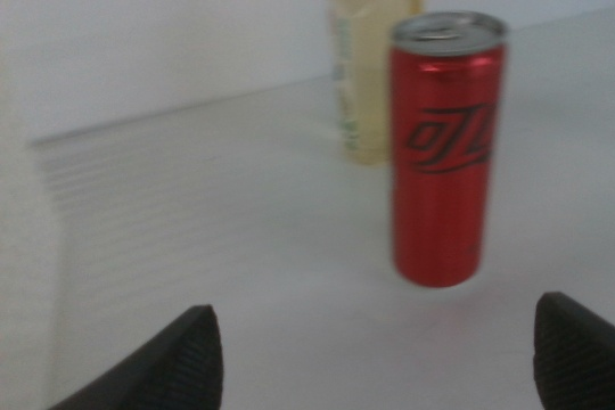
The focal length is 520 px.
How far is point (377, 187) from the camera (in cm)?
40.8
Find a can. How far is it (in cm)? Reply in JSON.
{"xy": [448, 148], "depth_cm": 24.0}
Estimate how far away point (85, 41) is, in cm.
48.8
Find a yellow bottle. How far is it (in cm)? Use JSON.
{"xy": [363, 92], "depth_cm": 38.9}
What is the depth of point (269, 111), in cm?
53.9
